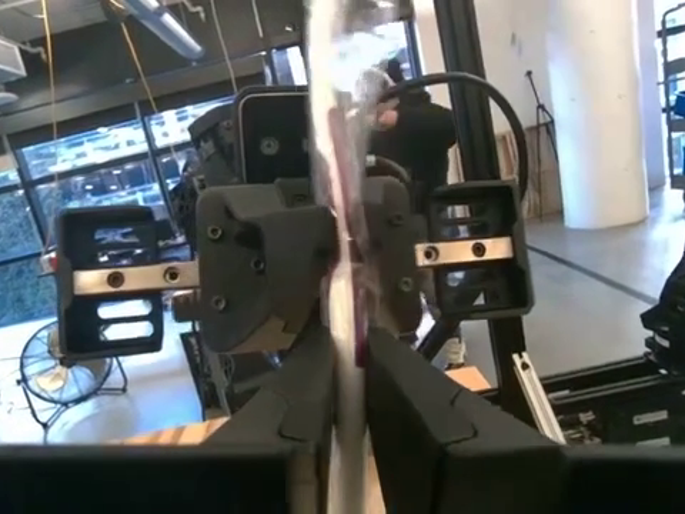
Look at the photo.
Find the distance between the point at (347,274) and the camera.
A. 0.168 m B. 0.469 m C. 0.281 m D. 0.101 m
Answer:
D
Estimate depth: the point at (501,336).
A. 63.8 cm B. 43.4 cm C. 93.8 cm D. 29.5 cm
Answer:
A
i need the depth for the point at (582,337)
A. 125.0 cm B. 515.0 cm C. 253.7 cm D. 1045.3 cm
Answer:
C
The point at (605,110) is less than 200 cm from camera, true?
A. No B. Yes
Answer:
A
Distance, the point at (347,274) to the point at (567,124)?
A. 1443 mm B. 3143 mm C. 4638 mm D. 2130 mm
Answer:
C
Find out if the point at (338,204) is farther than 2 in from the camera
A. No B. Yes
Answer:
B
